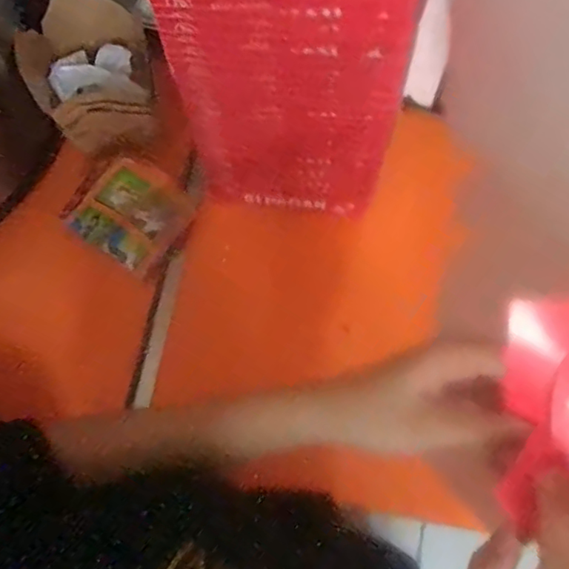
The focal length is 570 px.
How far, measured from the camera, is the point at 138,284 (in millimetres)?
656

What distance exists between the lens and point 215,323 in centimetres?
63.8

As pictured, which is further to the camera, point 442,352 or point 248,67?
point 248,67

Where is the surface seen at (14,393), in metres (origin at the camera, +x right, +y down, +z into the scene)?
(-0.301, 0.122, 0.652)

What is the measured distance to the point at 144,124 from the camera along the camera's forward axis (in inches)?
24.60

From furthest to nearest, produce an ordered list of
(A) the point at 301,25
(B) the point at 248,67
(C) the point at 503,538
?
(B) the point at 248,67 → (A) the point at 301,25 → (C) the point at 503,538

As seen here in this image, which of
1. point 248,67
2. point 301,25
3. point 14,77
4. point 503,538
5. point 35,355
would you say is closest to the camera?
point 503,538

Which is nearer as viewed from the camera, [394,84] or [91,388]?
[394,84]

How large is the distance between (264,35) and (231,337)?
336 mm

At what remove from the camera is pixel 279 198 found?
0.627 metres

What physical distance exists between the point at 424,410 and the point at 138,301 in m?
0.436

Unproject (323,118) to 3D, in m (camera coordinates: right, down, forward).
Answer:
(0.032, -0.137, 0.474)

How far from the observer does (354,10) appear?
36.9 centimetres

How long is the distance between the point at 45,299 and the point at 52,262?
0.140ft

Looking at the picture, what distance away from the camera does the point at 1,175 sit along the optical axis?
2.108 ft

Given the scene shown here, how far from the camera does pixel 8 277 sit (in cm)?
64.6

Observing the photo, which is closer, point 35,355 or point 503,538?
point 503,538

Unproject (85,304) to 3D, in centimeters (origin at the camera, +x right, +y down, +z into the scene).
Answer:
(-22.2, 2.3, 65.2)

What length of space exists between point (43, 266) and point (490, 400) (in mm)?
522

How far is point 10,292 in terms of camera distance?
0.649 metres

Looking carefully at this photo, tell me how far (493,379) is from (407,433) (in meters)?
0.053

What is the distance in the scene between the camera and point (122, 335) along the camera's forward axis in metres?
0.652

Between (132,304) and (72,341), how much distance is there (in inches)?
3.09
